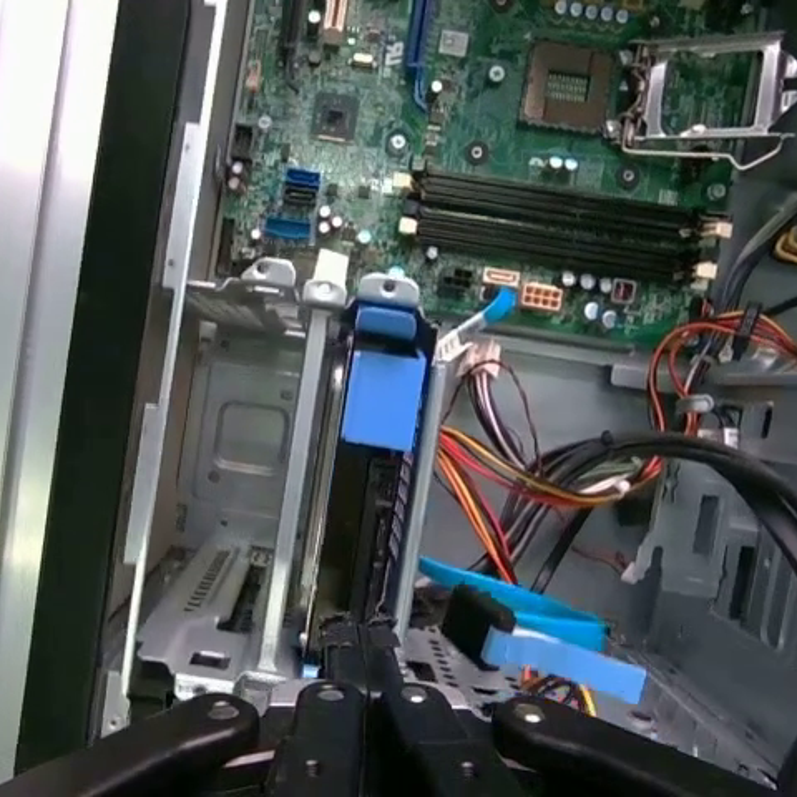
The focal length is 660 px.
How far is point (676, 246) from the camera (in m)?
0.315
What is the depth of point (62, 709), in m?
0.176
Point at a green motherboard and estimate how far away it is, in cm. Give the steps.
Location: (336, 108)
Endpoints: (237, 113), (729, 179)
Apparent size = sqrt((729 - 237)^2 + (179 - 113)^2) = 496 px
True size ≈ 24.2 cm
Depth = focal length * true size / apparent size = 660 * 24.2 / 496 = 32.2 cm
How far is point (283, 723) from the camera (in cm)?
11.3
